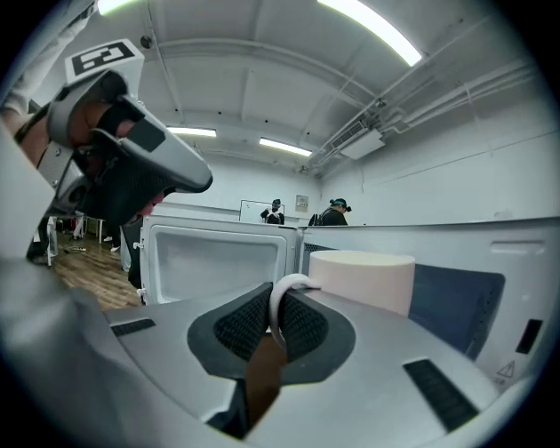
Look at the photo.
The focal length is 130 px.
1. What's the camera depth reading for the spot at pixel [225, 99]?
(1) 10 ft
(2) 4 ft
(3) 6 ft
3
2. Camera distance of the spot at pixel [286, 191]?
(1) 14 ft
(2) 8 ft
1
3. the camera and the spot at pixel [260, 180] more than 9 ft apart?
(1) Yes
(2) No
1
4. For this photo, is the spot at pixel [387, 228] or the spot at pixel [283, 229] closer to the camera?
(1) the spot at pixel [387, 228]
(2) the spot at pixel [283, 229]
1
5. Guess how far the spot at pixel [399, 172] is from the lens.
(1) 6 ft
(2) 4 ft
(3) 3 ft
1
6. Work out how far the spot at pixel [260, 180] is from the spot at pixel [283, 229].
(1) 13 ft
(2) 37 ft
(3) 8 ft
(4) 22 ft
1
